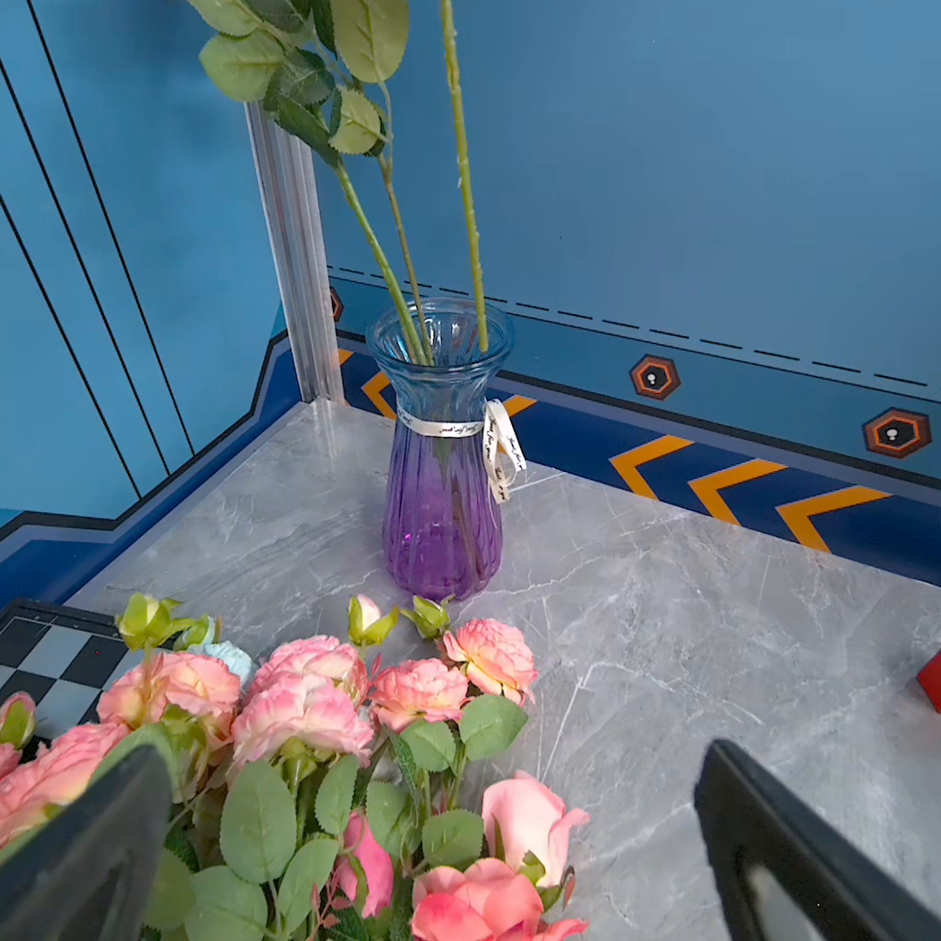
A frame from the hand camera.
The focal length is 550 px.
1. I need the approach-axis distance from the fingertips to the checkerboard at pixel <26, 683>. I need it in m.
Approx. 0.217 metres.
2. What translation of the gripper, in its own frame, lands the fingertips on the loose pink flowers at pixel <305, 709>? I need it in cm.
Move 6.8 centimetres left, 14.9 centimetres down and 13.8 centimetres forward.
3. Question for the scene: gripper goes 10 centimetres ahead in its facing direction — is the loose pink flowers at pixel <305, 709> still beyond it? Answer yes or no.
Yes.
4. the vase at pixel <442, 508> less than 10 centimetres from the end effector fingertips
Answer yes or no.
No.
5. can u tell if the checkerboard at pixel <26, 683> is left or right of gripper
Looks like left.
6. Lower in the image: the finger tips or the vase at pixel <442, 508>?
The finger tips are lower in the image.
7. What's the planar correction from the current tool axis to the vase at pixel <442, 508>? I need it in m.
The in-plane displacement from the gripper axis to the vase at pixel <442, 508> amounts to 0.005 metres right and 0.131 metres down.
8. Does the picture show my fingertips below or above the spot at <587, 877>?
In the picture, the fingertips are above the spot at <587, 877>.
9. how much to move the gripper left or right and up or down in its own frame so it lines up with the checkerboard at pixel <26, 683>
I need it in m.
The alignment correction needed for the checkerboard at pixel <26, 683> in the gripper's frame is 0.289 metres left and 0.218 metres down.
